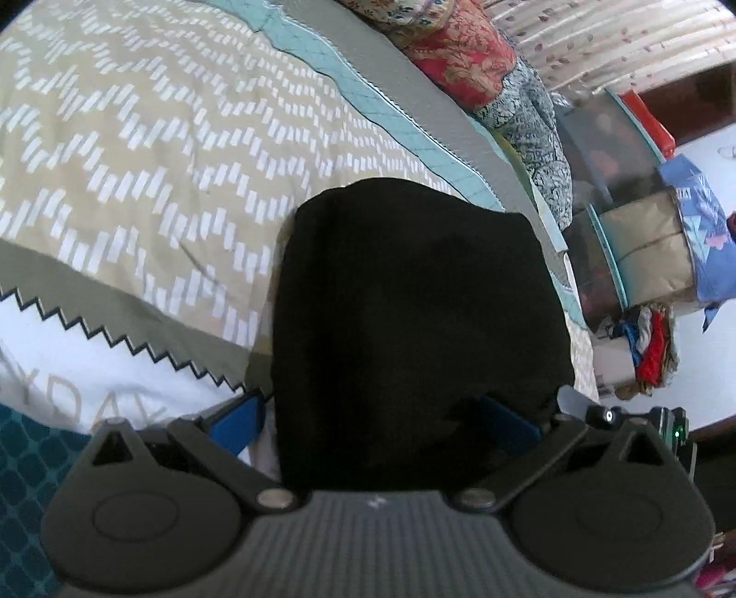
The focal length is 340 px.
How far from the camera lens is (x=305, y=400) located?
12.7cm

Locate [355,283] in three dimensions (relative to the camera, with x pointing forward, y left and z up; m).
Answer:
(0.138, 0.009, 0.014)

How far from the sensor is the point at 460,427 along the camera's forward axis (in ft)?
0.412

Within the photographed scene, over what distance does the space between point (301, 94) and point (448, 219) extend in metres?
0.165

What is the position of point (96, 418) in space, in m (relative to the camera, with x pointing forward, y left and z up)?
(0.082, 0.093, -0.034)

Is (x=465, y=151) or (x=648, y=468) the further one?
(x=465, y=151)

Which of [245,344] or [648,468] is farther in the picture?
[245,344]

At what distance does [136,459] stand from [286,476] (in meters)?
0.071

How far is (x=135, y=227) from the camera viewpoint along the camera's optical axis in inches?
4.20

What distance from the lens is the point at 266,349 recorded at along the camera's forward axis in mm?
141

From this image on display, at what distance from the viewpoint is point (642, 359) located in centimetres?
74.2

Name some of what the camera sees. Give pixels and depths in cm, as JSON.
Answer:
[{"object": "chevron bedspread", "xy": [152, 152], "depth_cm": 11.6}]

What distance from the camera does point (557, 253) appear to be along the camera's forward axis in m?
0.772

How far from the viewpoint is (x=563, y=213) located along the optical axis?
83.6 cm

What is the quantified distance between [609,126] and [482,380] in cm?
142.7

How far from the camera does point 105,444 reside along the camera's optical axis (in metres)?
0.067

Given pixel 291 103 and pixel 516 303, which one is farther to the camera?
pixel 291 103

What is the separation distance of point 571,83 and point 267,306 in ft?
5.217
